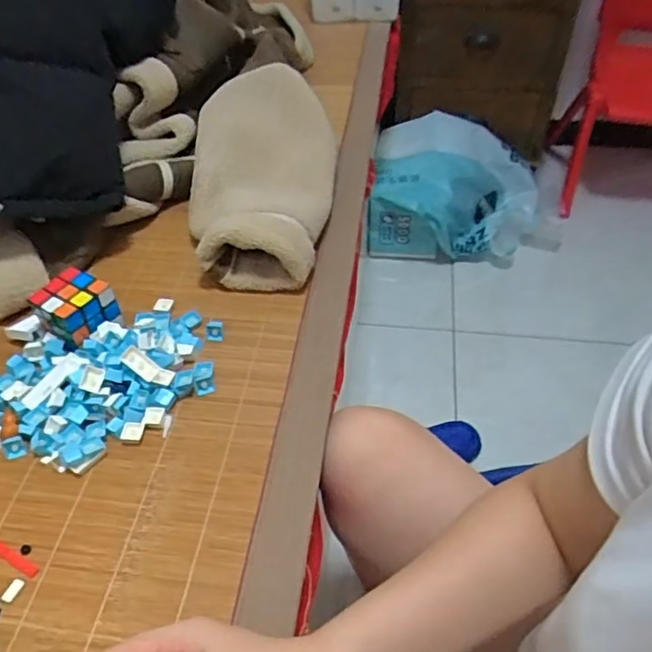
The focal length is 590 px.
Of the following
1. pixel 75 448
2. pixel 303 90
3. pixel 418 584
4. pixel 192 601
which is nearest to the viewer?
pixel 418 584

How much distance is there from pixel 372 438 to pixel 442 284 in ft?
2.933

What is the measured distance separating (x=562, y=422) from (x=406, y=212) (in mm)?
550

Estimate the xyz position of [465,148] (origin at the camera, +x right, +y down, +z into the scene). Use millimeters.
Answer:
(342, -435, 1432)

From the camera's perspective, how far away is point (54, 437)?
0.534 meters

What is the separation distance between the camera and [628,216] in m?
1.565

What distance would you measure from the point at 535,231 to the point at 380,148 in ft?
1.456

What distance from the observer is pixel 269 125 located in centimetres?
80.4

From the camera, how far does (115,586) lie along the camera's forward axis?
0.447 metres

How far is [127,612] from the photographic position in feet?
1.419

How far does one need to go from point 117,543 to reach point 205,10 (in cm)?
83.9

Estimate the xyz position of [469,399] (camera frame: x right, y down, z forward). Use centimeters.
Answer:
(28.5, 14.6, 115.7)

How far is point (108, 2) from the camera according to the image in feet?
2.574

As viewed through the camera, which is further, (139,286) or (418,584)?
(139,286)

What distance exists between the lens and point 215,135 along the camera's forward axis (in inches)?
30.55

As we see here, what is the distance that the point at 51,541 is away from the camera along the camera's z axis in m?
0.474

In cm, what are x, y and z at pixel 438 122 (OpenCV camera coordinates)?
(28.5, -51.6, 148.2)

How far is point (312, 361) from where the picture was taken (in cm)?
59.9

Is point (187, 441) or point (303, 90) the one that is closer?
point (187, 441)

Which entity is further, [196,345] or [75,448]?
[196,345]

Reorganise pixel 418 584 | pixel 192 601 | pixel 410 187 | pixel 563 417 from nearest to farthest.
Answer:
pixel 418 584, pixel 192 601, pixel 563 417, pixel 410 187

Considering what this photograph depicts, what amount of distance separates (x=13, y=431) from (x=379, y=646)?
382 mm

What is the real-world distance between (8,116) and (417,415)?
2.851 feet
